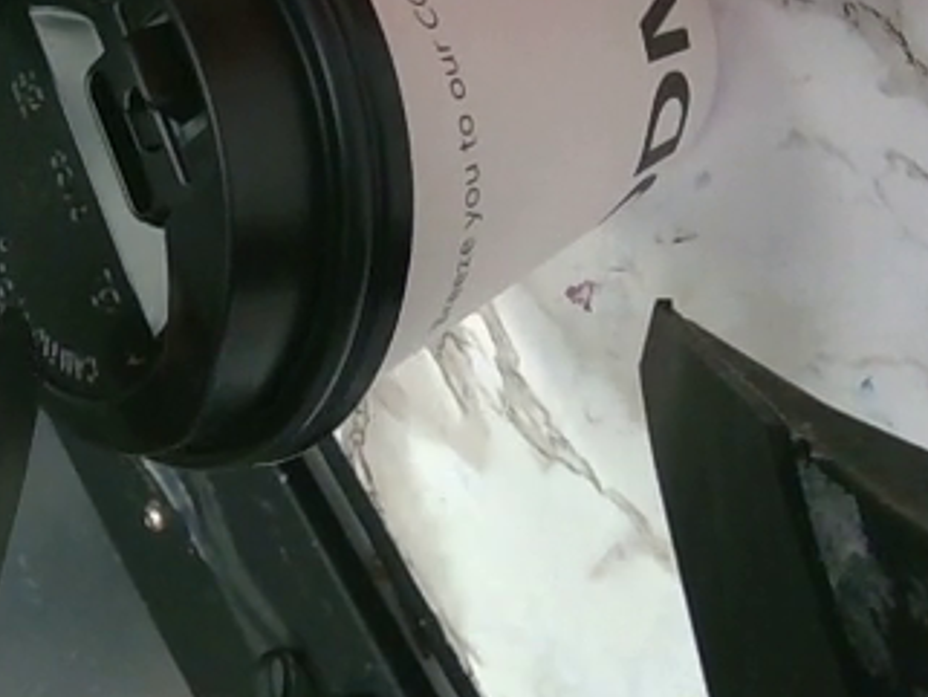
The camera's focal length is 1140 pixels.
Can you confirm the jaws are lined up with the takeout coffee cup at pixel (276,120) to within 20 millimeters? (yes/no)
No
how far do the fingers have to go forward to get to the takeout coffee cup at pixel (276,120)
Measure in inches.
0.3
